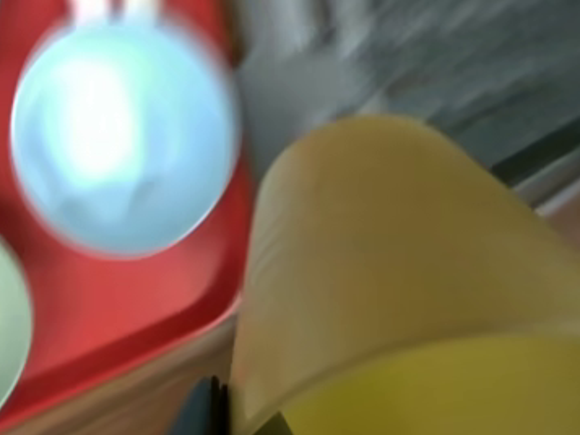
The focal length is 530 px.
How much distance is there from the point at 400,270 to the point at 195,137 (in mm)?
238

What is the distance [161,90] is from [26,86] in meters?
0.077

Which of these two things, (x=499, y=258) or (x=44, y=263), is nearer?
(x=499, y=258)

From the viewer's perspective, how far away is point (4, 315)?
0.795ft

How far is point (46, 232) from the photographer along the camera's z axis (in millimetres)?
275

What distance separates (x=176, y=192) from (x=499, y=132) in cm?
33.7

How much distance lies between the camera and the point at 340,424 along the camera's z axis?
129 mm

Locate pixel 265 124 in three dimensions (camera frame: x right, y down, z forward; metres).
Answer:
(-0.016, -0.060, 0.337)

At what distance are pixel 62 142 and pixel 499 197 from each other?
0.780 ft

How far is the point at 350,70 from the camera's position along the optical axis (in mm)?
281

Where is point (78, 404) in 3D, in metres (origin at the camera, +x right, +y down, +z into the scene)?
(-0.125, 0.111, 0.300)

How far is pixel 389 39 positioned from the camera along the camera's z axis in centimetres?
40.7

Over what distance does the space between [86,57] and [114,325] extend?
15.5 cm

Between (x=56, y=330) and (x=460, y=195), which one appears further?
(x=56, y=330)

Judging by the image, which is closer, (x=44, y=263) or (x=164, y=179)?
(x=44, y=263)

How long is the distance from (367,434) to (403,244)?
0.220ft

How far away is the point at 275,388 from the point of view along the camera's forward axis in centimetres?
7.1

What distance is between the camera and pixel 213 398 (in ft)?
0.265

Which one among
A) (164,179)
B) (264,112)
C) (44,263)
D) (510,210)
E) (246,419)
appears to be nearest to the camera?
(246,419)

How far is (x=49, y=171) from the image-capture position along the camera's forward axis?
0.872ft

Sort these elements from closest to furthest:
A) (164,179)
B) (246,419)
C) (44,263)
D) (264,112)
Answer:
(246,419) → (44,263) → (164,179) → (264,112)

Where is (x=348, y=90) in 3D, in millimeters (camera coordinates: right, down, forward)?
(30, -68, 287)

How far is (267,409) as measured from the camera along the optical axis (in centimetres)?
7.1
